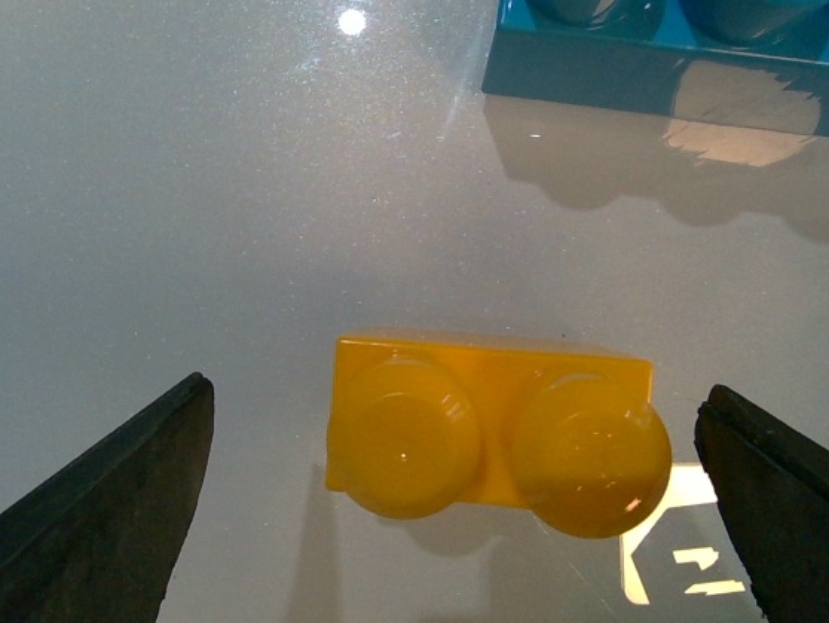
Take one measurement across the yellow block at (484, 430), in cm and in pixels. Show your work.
Physical span ~ 5.4 cm
Endpoints: (331, 416), (670, 448)
Span in the image = sqrt((670 - 331)**2 + (448 - 416)**2) = 341 px
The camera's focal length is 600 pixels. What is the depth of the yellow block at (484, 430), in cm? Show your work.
Depth = focal length * physical span / span in the image = 600 * 5.4 / 341 = 9.5 cm
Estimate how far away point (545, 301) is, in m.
0.157
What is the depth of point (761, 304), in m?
0.154
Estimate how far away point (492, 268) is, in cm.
15.9
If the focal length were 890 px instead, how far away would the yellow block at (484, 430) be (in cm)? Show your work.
Depth = focal length * physical span / span in the image = 890 * 5.4 / 341 = 14.1 cm
